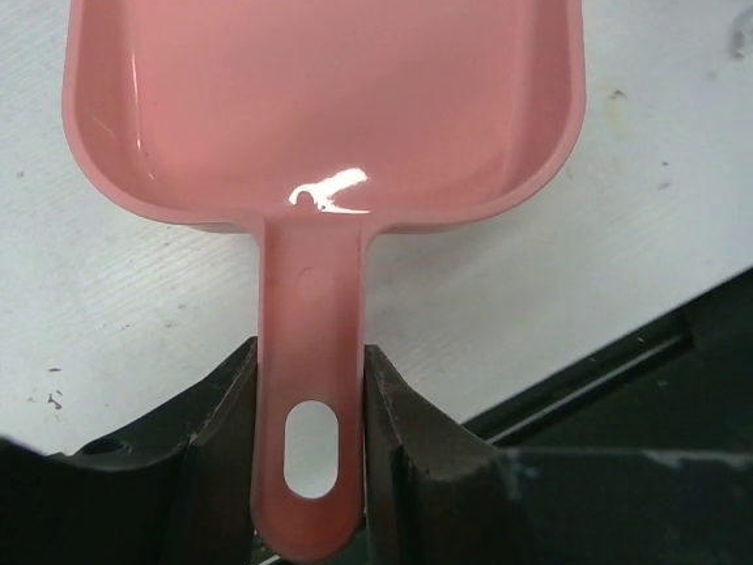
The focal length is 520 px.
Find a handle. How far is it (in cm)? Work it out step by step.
Pixel: (313, 264)
Opposite edges: (306, 561), (308, 226)
Span in pixels = √((308 − 306)² + (561 − 226)²) = 335 px
True span ≈ 7.7 cm
Distance from the camera = focal length × true span / span in pixels = 520 × 7.7 / 335 = 12.0 cm
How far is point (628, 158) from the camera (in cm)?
24.9
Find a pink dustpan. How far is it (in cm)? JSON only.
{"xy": [322, 111], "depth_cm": 16.0}
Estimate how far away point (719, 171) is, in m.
0.25
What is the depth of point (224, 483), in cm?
8.4
